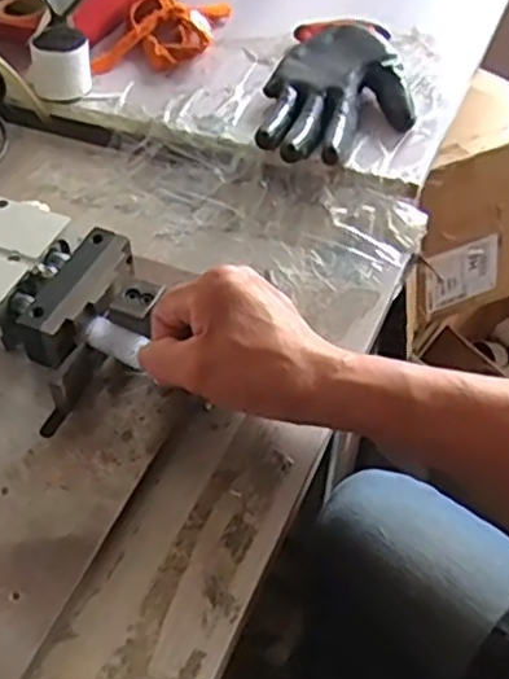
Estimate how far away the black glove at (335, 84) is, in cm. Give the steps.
Edge pixels: (263, 94), (411, 94)
Real size ≈ 12.2 cm
Size in the image = 411 - 263 = 148 px
Focal length ≈ 770 px
Distance = focal length × real size / size in the image = 770 × 12.2 / 148 = 63.5 cm
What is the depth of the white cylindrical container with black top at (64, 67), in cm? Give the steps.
Edge pixels: (61, 23), (61, 102)
Real size ≈ 6.9 cm
Size in the image = 102 - 23 = 79 px
Distance = focal length × real size / size in the image = 770 × 6.9 / 79 = 67.3 cm
